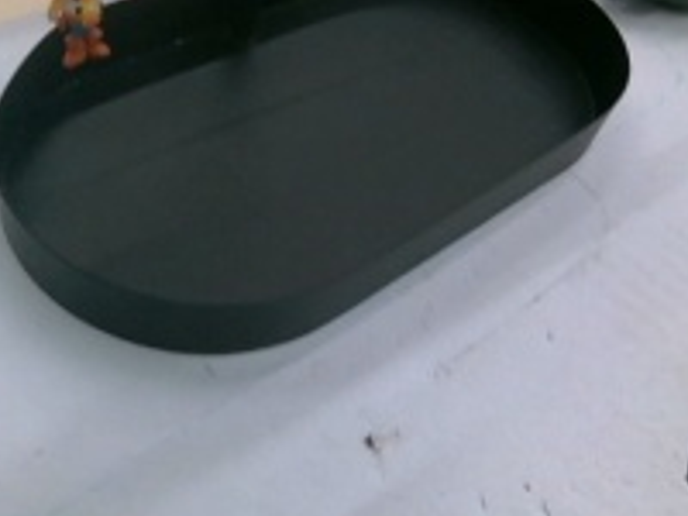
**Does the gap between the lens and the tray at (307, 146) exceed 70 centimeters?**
nope

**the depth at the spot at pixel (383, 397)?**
about 25.1 centimeters

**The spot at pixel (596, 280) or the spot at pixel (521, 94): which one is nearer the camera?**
the spot at pixel (596, 280)

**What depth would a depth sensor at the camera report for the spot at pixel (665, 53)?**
about 42.7 centimeters

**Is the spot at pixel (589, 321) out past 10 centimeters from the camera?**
yep

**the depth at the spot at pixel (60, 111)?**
about 29.1 centimeters

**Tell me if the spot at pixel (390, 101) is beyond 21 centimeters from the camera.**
yep

